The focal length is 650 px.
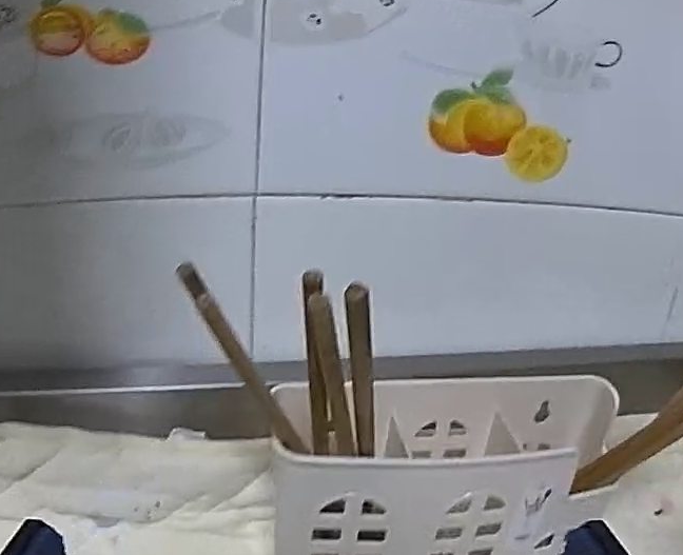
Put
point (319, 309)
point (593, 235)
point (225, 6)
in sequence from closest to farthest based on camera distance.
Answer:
point (319, 309), point (225, 6), point (593, 235)

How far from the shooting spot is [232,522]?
386mm

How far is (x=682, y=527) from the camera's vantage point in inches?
17.14

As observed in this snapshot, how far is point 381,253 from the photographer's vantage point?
1.314 ft

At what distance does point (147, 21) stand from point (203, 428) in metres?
0.24

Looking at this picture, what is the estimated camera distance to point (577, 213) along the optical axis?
1.383 ft

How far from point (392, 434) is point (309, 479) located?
7.6cm

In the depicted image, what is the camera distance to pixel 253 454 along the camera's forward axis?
37.4 centimetres

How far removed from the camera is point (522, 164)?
39.9cm

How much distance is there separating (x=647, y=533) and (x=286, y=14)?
1.433 ft

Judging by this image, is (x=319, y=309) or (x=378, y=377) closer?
(x=319, y=309)

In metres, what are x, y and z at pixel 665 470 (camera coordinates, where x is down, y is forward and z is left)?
(0.152, 0.473, -0.271)

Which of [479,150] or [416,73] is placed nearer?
[416,73]

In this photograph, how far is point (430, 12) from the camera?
34.9cm

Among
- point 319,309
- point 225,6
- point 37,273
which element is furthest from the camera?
point 37,273

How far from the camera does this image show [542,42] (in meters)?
0.37

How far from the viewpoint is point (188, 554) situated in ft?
1.22

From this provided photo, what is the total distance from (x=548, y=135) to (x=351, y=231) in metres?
0.14

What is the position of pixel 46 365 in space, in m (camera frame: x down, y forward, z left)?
(0.053, 0.375, 0.185)

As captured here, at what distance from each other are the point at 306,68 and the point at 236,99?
4.2cm

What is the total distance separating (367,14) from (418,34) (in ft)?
0.11

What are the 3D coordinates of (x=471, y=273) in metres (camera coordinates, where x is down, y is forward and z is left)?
(-0.004, 0.421, -0.085)
